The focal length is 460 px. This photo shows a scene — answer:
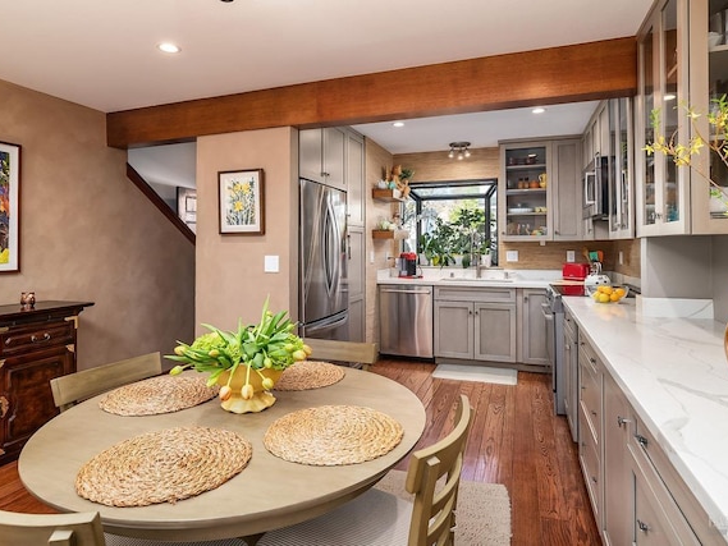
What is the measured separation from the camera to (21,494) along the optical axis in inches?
93.1

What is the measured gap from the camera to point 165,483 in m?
1.01

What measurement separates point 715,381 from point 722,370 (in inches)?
6.0

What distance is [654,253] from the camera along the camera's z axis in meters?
2.56

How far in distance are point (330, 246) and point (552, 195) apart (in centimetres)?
261

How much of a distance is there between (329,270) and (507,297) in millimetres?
1994

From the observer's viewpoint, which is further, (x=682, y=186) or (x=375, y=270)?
(x=375, y=270)

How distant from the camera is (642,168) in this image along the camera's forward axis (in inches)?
98.8

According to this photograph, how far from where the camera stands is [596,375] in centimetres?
196

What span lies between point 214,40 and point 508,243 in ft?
13.1

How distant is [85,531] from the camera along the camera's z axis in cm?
75

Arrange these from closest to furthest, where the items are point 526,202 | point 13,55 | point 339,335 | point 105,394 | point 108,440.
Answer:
1. point 108,440
2. point 105,394
3. point 13,55
4. point 339,335
5. point 526,202

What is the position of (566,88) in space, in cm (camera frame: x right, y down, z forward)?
(117, -107, 267)

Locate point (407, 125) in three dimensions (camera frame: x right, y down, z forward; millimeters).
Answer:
(425, -1444, 4483)

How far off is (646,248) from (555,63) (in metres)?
1.19

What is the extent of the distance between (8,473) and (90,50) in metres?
2.49

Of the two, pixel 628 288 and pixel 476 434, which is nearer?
pixel 476 434

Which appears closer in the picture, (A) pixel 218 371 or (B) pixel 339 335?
(A) pixel 218 371

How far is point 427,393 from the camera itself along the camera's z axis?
4080 mm

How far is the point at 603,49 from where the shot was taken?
2.61m

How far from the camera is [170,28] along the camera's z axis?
236 centimetres

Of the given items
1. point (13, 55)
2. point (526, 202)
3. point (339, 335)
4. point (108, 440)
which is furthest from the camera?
point (526, 202)

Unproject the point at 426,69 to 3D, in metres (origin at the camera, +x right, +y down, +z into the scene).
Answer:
(0.40, -1.30, 2.91)
